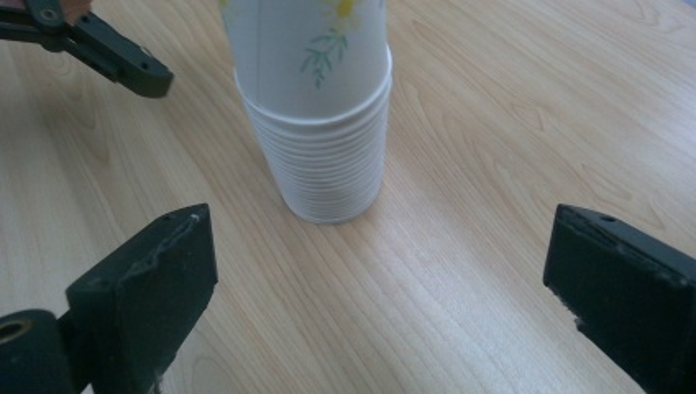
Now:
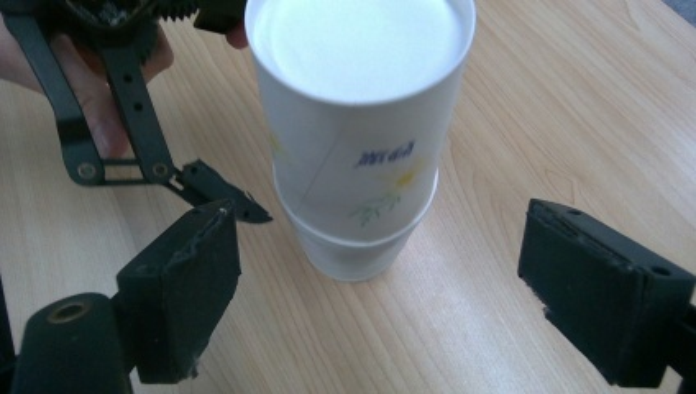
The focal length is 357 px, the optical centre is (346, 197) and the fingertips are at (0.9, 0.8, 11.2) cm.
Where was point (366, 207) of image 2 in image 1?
[315, 52]
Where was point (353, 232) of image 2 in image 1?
[311, 103]
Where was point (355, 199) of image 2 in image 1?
[301, 41]
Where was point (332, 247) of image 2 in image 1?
[294, 138]
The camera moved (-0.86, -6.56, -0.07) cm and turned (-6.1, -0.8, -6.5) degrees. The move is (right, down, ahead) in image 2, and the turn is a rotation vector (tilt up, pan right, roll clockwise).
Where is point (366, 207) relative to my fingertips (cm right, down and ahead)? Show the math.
Match in image 1: (315, 52)
Lens distortion: small
Corrected for the turn = (315, 52) rotated by (6.1, 0.8, 6.5) degrees = (338, 3)
Disparity in y = 3 − 207 = -204 px
Pixels from centre = 3 − 197 = -194 px
Depth = (focal length × move down − pixels from centre × move ahead) / disparity = (357 × (-6.56) − (-194) × (-0.07)) / (-204) = (-2341.92 − 13.58) / (-204) = -2355.5 / (-204) = 11.5 cm
Right of the camera = (x − centre x) × depth / focal length = (366 − 346) × 11.5 / 357 = 0.6 cm
Down from the camera = (y − centre y) × depth / focal length = (207 − 197) × 11.5 / 357 = 0.3 cm
From the fingertips = (right, down, depth) − fingertips = (0.6, 0.3, 11.5) − (0.9, 0.8, 11.2) = (-0.3, -0.5, 0.3) cm
Would closing now pinch that exact spot? yes
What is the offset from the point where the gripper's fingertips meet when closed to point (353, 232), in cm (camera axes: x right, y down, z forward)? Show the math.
Match in image 1: (311, 103)
Lens distortion: small
Corrected for the turn = (311, 103) rotated by (6.1, 0.8, 6.5) degrees = (328, 58)
Disparity in y = 58 − 232 = -174 px
Pixels from centre = 58 − 197 = -139 px
Depth = (focal length × move down − pixels from centre × move ahead) / disparity = (357 × (-6.56) − (-139) × (-0.07)) / (-174) = (-2341.92 − 9.73) / (-174) = -2351.65 / (-174) = 13.5 cm
Right of the camera = (x − centre x) × depth / focal length = (353 − 346) × 13.5 / 357 = 0.3 cm
Down from the camera = (y − centre y) × depth / focal length = (232 − 197) × 13.5 / 357 = 1.3 cm
From the fingertips = (right, down, depth) − fingertips = (0.3, 1.3, 13.5) − (0.9, 0.8, 11.2) = (-0.6, 0.5, 2.3) cm
Would closing now pinch that exact spot? no
